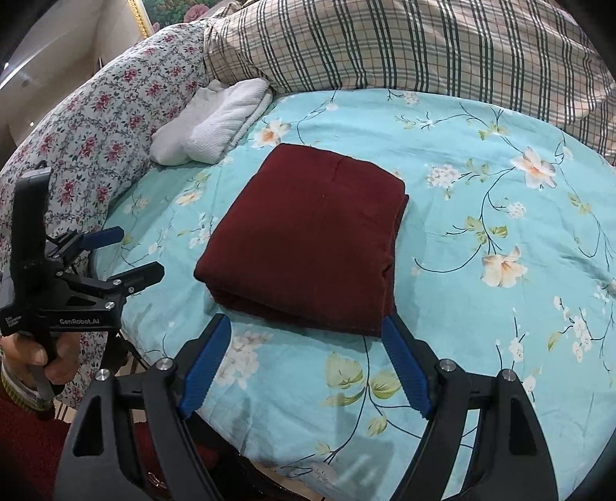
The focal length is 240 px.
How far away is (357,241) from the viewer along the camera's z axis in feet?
0.746

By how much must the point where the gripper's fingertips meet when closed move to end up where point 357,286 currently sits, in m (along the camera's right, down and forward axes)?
(0.045, -0.010, 0.074)

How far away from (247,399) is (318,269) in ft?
0.502

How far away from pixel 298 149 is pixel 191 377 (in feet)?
1.135

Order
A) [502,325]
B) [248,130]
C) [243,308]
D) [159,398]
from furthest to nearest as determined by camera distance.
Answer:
[248,130] → [243,308] → [502,325] → [159,398]

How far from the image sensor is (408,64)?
0.353 meters

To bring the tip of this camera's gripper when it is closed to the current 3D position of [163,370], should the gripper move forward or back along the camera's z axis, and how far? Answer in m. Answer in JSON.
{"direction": "back", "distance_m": 0.059}

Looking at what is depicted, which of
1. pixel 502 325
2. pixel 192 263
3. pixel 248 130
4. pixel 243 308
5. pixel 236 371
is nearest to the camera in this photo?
pixel 502 325

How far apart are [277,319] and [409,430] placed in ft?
0.577

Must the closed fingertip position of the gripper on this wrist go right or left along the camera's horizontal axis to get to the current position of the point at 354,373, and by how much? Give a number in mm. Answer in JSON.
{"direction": "right", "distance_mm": 46}

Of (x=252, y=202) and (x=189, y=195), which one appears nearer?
(x=252, y=202)

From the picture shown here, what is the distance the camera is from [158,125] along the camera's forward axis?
533 millimetres

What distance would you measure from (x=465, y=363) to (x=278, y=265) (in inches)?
8.05

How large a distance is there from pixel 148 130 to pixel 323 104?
1.633 feet

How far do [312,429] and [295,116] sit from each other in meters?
0.593

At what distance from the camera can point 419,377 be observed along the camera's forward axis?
7.3cm

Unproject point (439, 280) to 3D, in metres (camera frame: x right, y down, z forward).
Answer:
(0.148, 0.027, 0.230)

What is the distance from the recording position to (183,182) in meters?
0.500

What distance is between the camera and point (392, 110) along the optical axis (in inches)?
16.39

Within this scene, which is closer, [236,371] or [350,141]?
[236,371]

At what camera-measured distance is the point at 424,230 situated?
27.7cm

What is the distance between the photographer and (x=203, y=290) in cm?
29.1

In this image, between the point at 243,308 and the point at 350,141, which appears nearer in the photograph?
the point at 243,308

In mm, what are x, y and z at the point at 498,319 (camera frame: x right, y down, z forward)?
(193, 63, 171)

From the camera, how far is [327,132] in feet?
1.447

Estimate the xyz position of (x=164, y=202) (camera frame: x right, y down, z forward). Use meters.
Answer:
(-0.323, -0.124, 0.470)

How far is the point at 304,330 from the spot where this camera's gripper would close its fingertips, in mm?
114
